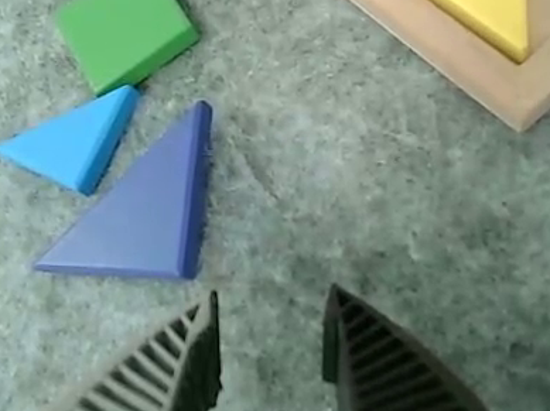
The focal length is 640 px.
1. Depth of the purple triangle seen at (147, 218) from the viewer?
16.1 cm
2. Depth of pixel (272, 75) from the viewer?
17.0 cm
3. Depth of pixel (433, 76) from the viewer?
15.4 cm
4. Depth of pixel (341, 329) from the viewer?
11.2 cm
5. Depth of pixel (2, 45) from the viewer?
20.6 cm
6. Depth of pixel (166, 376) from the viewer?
10.0 cm
